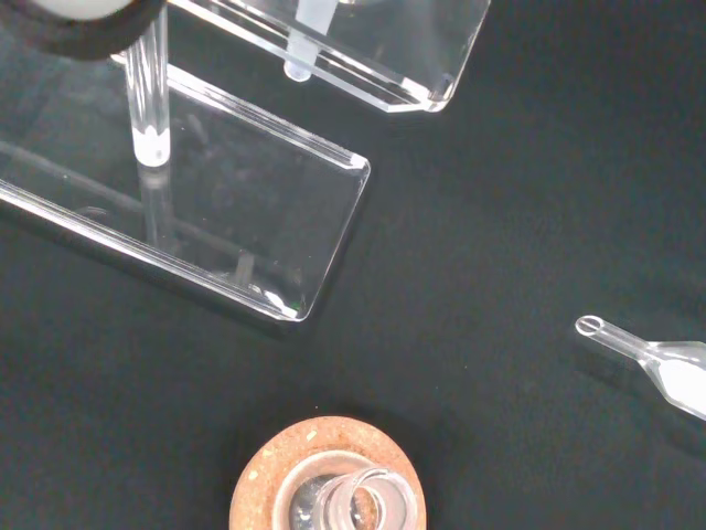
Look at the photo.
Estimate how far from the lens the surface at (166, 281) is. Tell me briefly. 31.1 cm from the camera.
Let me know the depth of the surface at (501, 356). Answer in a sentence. It's 34.0 cm away.
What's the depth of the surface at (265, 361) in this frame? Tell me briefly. Around 31.0 cm.
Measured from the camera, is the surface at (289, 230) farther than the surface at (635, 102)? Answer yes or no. No
